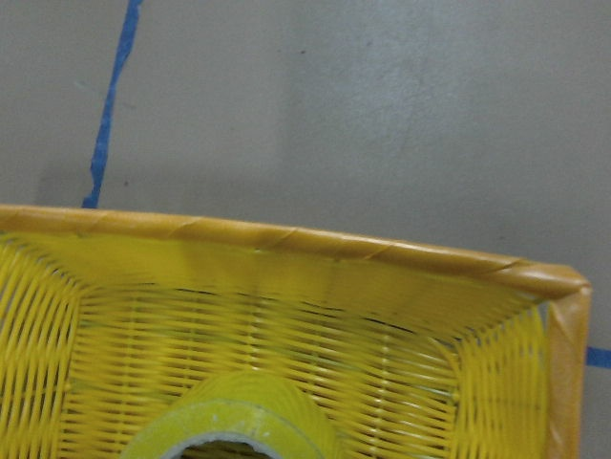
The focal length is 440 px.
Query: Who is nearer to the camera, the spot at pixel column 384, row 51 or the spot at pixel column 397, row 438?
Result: the spot at pixel column 397, row 438
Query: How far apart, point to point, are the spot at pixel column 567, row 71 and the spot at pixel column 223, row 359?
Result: about 26.3 centimeters
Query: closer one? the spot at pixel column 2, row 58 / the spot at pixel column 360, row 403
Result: the spot at pixel column 360, row 403
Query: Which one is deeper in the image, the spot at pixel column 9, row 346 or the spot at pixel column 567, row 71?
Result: the spot at pixel column 567, row 71
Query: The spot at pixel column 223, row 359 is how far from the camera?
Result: about 24.6 centimeters
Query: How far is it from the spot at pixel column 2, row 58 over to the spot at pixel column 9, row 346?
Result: about 19.7 centimeters
